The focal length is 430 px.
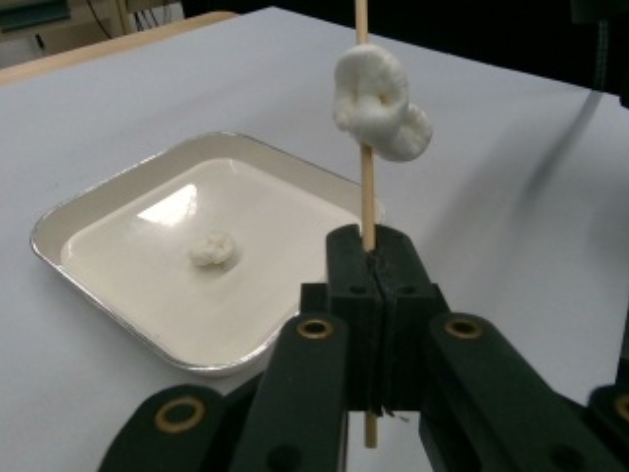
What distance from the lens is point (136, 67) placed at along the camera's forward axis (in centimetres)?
42.8

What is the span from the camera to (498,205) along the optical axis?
0.285 metres

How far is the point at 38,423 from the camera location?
0.167 metres

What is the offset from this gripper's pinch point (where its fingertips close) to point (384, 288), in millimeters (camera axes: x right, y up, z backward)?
(2, -3, 31)

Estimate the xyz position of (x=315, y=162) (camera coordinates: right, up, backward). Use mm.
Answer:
(1, 54, -316)

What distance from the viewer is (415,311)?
0.255ft

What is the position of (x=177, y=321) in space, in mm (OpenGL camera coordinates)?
(-65, -41, -204)

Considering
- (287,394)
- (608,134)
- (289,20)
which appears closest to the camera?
(287,394)

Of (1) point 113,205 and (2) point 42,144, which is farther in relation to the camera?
(2) point 42,144

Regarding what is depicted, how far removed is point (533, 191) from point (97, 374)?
289 millimetres

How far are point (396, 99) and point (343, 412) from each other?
0.066 metres

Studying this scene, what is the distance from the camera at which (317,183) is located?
277mm

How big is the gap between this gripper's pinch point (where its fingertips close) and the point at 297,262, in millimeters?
125

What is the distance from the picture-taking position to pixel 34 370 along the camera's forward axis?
0.184 m

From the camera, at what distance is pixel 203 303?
21.2 centimetres

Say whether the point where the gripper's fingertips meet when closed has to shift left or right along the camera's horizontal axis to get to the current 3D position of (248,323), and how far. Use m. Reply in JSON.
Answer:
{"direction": "left", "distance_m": 0.043}

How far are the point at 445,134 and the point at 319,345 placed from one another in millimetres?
325

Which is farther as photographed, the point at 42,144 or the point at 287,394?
the point at 42,144

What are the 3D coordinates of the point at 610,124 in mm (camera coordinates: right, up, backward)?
(269, 101, -380)

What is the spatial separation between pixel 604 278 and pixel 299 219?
179mm

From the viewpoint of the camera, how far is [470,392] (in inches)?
2.22

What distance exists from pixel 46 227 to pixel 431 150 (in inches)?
10.47

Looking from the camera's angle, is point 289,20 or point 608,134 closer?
point 608,134

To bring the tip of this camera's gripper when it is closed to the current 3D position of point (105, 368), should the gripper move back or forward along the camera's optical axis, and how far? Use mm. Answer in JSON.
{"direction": "forward", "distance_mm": 73}

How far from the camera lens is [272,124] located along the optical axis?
35.4 centimetres

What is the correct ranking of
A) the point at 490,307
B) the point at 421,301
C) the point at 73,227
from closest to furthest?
the point at 421,301 → the point at 490,307 → the point at 73,227

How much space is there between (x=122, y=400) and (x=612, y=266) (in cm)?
26.7
